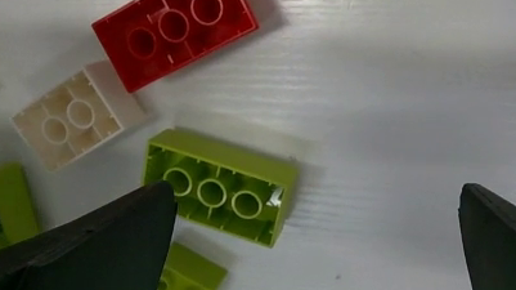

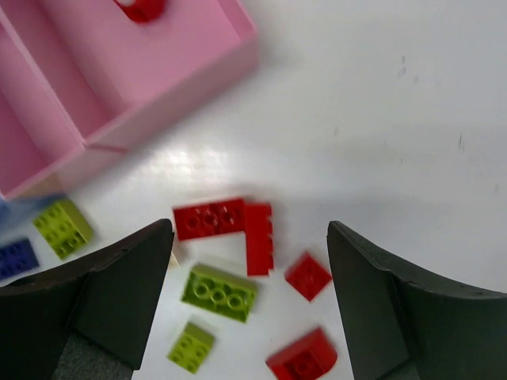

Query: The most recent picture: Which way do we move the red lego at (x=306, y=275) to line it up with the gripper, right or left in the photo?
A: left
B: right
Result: A
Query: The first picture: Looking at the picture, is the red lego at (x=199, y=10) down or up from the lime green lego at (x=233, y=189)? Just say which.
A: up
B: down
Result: A
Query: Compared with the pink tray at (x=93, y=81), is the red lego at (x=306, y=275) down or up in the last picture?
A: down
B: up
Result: A
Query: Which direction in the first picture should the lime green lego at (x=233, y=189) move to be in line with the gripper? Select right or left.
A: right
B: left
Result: A
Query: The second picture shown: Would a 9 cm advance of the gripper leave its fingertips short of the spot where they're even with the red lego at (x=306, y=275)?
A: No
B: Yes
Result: A
